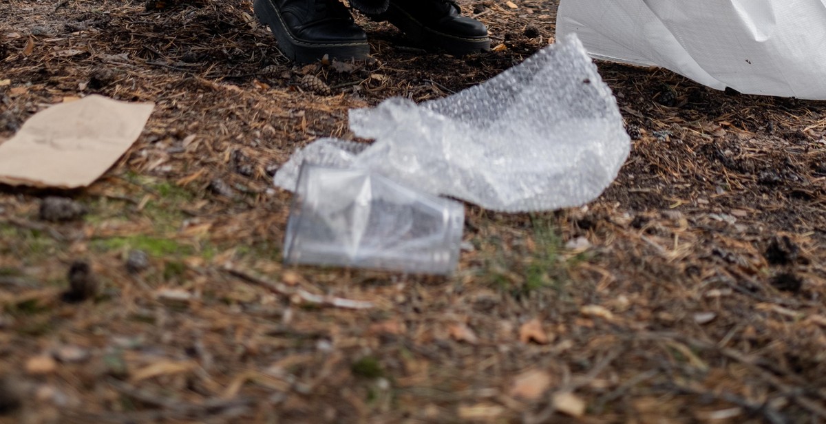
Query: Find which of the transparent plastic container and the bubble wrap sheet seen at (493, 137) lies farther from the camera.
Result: the bubble wrap sheet
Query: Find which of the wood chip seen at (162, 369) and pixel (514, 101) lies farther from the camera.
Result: pixel (514, 101)
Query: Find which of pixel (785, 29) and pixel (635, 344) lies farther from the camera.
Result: pixel (785, 29)
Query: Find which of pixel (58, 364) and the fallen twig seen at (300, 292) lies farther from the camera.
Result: the fallen twig seen at (300, 292)
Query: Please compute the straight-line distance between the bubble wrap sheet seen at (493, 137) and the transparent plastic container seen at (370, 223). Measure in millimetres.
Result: 171 mm
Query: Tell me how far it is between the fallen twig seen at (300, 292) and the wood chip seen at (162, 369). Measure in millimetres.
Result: 105 mm
